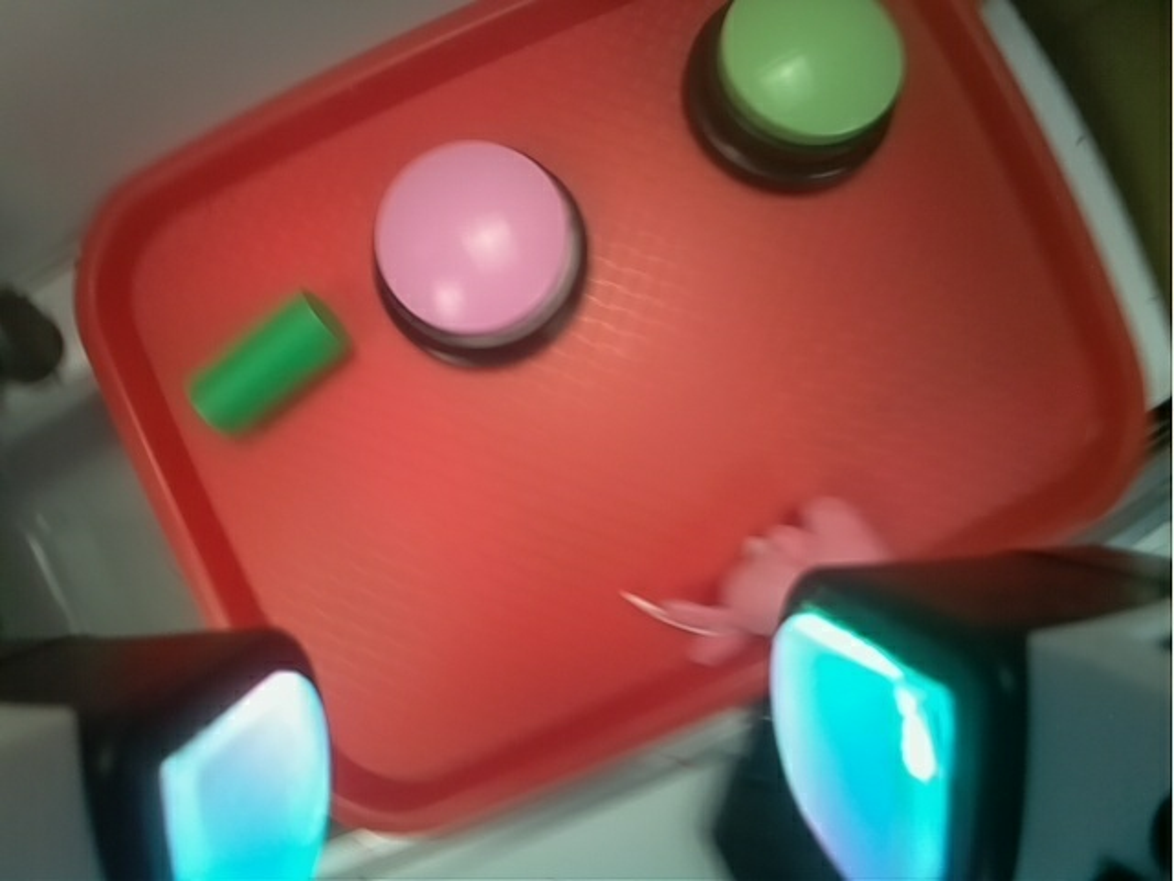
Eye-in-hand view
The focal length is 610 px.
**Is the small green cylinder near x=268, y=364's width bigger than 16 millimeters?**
yep

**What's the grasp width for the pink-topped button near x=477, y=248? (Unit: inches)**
about 3.0 inches

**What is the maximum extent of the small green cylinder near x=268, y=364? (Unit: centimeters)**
about 6.7 centimeters

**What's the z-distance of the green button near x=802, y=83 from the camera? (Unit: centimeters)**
about 21.4 centimeters

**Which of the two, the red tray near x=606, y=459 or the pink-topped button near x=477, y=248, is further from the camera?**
the red tray

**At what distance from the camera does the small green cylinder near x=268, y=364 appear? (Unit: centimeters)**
about 23.7 centimeters

